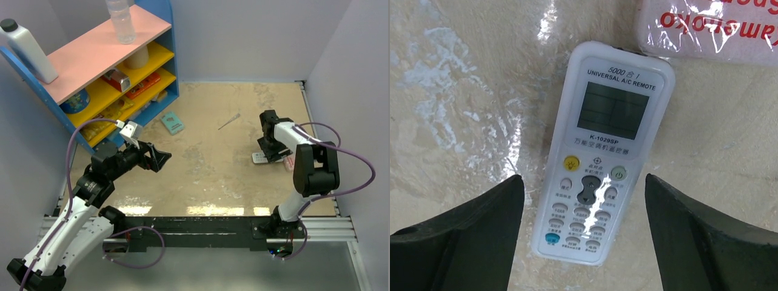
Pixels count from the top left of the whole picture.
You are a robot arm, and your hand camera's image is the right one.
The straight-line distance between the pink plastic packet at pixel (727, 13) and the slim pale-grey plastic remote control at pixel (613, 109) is 6cm.
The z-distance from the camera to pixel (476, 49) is 14cm.
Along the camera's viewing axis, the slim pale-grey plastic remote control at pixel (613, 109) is 13cm out.
